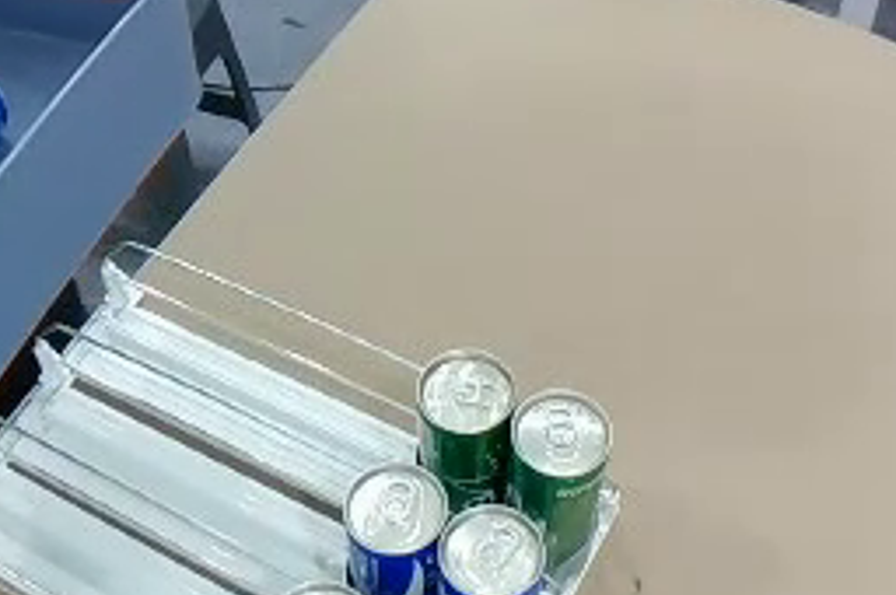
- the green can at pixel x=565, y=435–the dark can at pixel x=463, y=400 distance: 2.2 inches
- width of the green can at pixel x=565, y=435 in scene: 1.7 inches
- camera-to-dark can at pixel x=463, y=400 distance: 25.3 inches
